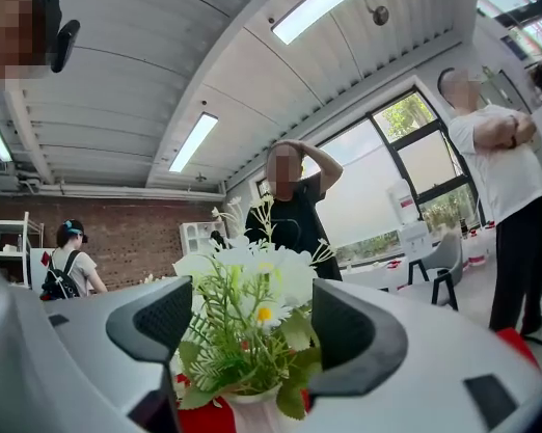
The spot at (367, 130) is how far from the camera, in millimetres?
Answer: Somewhere near 2192 mm.
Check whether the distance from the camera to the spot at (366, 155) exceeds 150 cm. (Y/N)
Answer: Y
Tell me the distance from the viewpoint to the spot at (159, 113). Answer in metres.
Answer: Roughly 1.413 m from the viewpoint.
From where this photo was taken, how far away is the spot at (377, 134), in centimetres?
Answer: Depth: 209.6 cm.
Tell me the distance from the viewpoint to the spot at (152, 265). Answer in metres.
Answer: Depth: 2.436 m.
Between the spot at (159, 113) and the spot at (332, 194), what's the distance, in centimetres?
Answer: About 290.9 cm.
